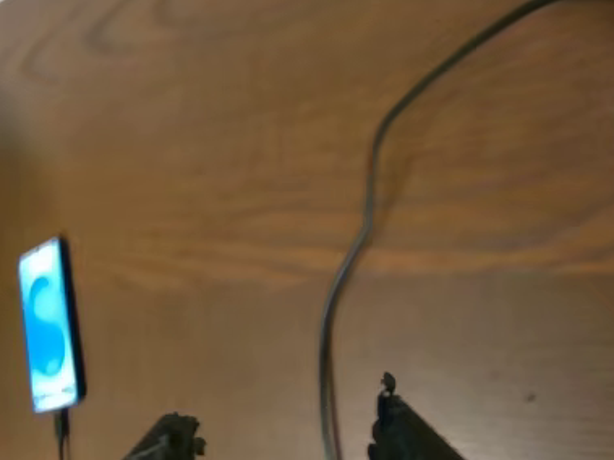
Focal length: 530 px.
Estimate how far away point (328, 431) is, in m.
0.344
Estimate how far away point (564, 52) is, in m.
0.285
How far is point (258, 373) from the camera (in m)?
0.378
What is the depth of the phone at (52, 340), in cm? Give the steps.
Physical size: about 15.9 cm
Opposite edges: (40, 245), (61, 408)
Apparent size = sqrt((61 - 40)^2 + (408 - 245)^2) = 164 px
Depth = focal length * physical size / apparent size = 530 * 15.9 / 164 = 51.4 cm
